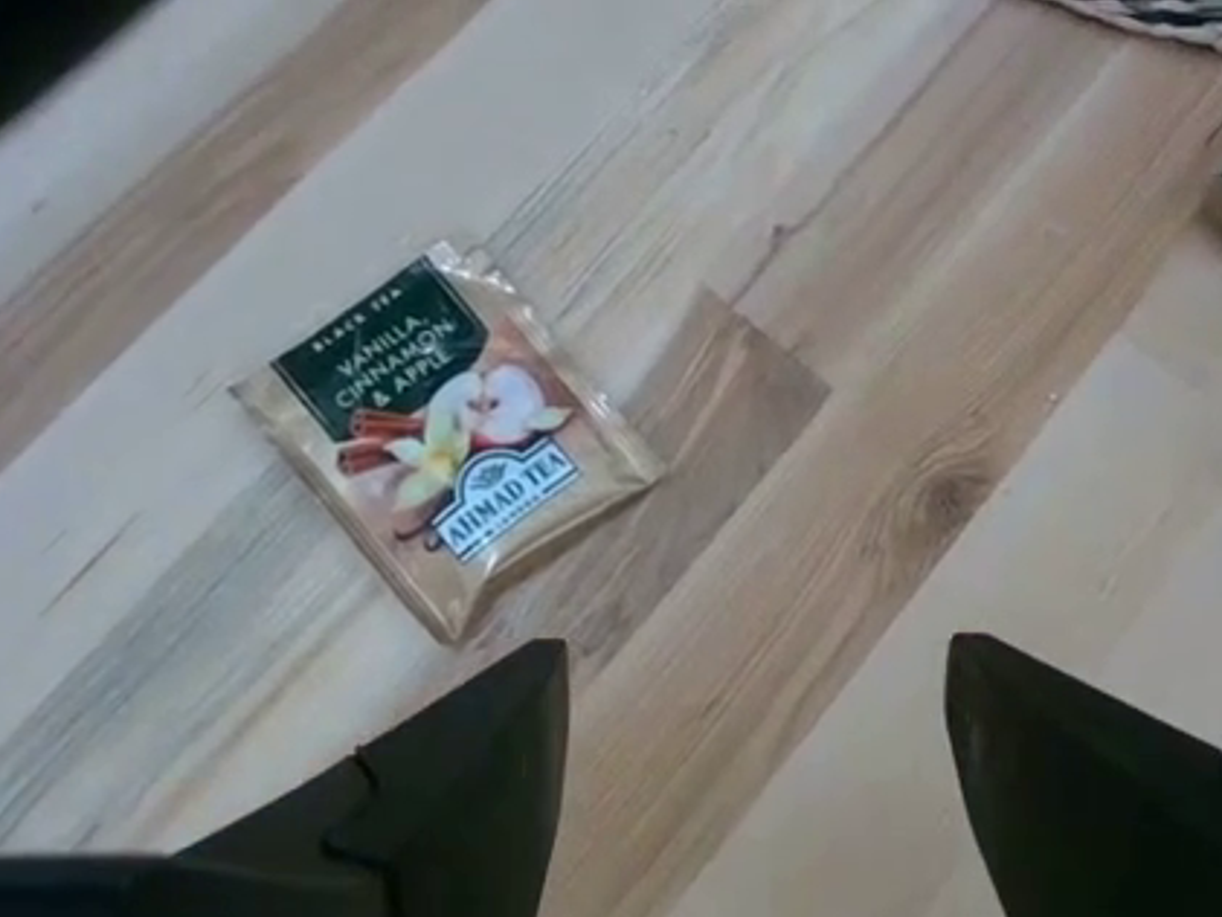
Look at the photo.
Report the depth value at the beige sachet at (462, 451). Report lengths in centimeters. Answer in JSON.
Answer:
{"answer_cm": 21.1}
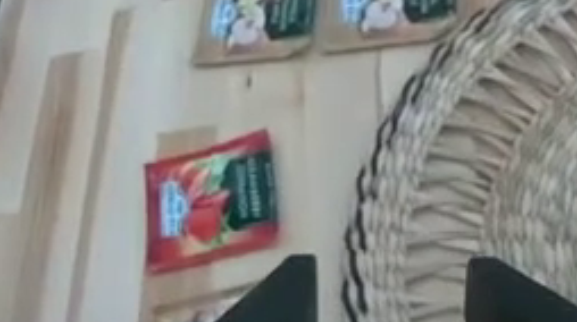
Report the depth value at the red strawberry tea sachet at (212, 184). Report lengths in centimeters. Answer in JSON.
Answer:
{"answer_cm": 39.5}
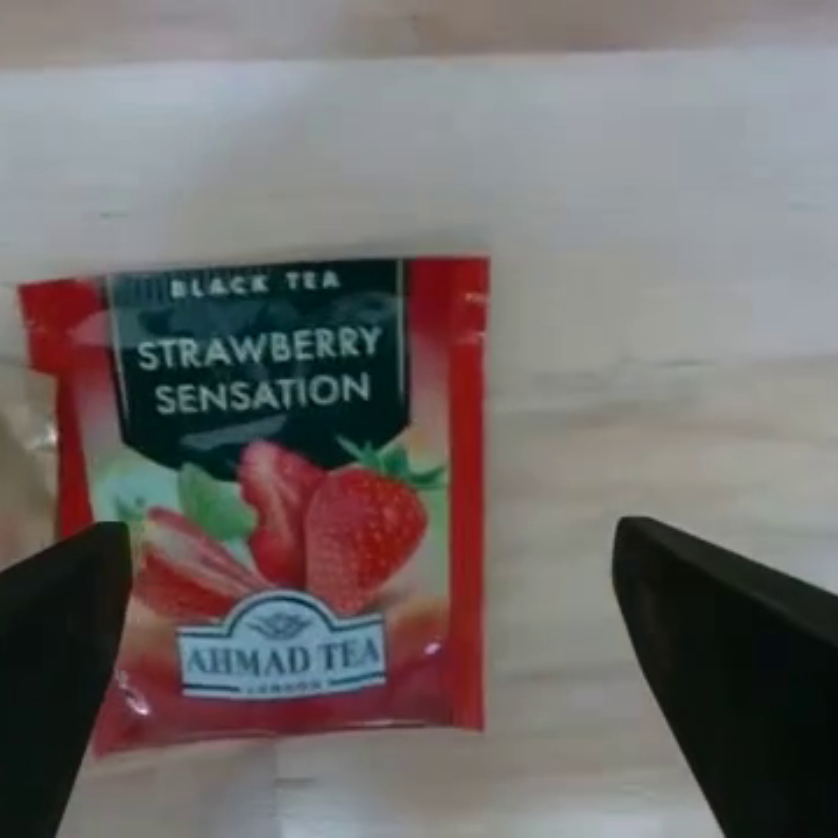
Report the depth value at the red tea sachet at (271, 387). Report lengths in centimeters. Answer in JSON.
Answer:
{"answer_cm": 11.0}
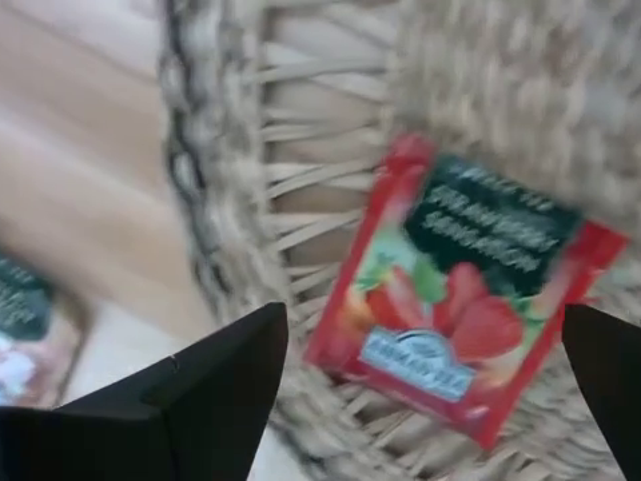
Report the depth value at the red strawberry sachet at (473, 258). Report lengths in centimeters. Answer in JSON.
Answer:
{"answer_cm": 12.0}
